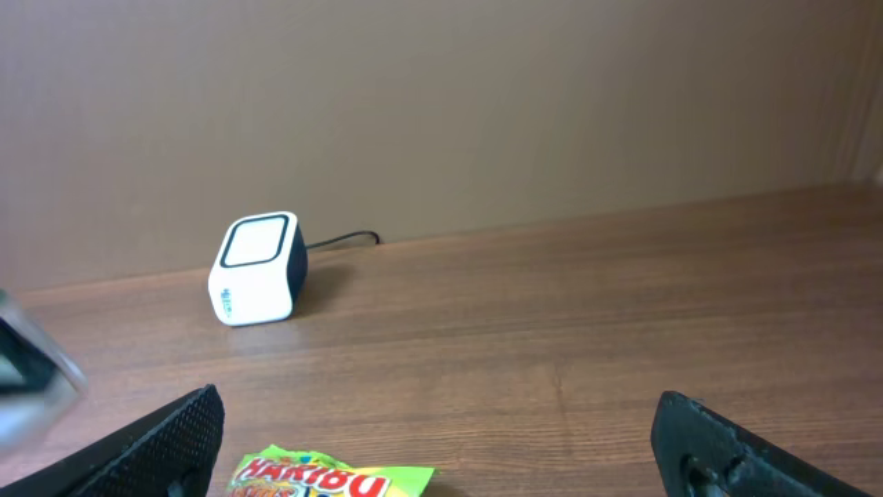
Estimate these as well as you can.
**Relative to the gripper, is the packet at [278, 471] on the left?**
Yes.

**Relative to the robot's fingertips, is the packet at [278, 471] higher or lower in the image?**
Lower.

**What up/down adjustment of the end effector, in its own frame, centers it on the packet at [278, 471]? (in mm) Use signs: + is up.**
-166

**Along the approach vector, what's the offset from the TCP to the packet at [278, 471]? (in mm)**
117

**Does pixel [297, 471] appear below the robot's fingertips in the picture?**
Yes.

